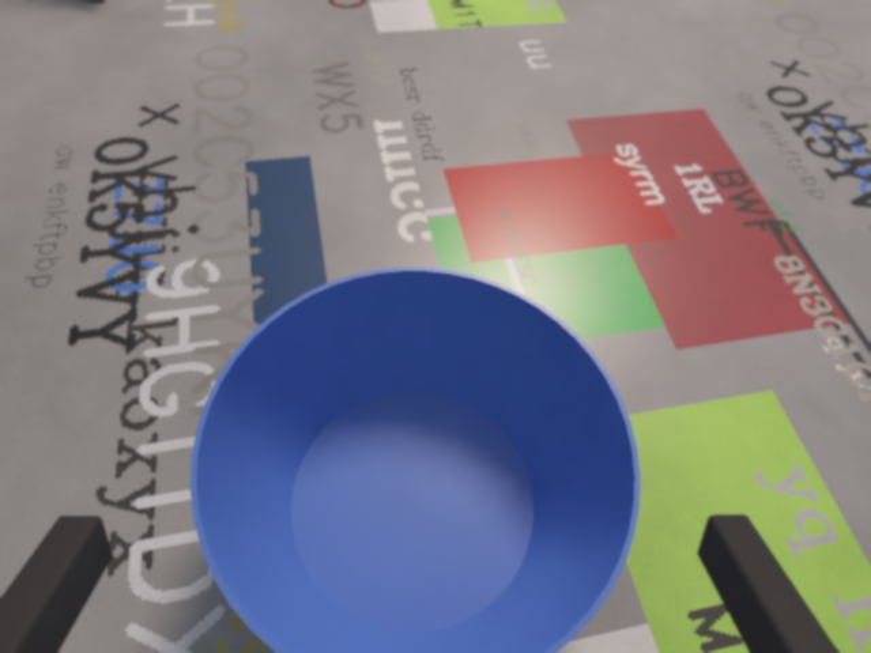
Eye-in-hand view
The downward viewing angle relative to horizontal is 57 deg.
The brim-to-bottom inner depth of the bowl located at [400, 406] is 4.0 cm.
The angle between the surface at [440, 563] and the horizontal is 0 deg.
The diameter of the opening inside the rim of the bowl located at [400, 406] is 9.0 cm.
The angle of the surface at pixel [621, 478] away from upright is 4 deg.
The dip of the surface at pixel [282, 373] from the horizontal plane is 74 deg.
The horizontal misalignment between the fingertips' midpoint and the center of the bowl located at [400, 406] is 2.3 cm.
